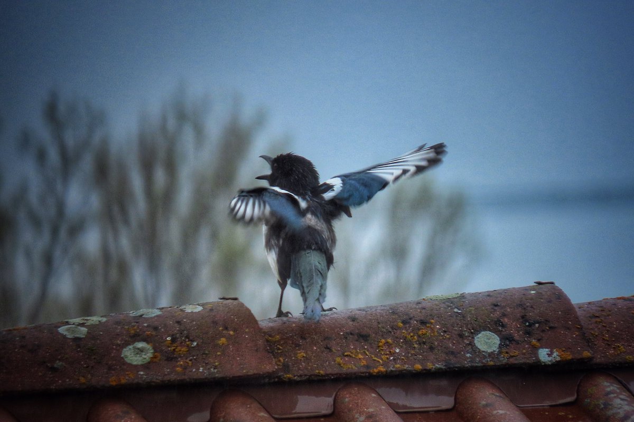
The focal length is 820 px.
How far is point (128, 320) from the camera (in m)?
0.81
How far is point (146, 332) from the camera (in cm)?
79.9
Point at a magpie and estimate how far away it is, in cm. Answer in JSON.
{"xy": [314, 215], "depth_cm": 106.2}
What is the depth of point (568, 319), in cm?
83.7
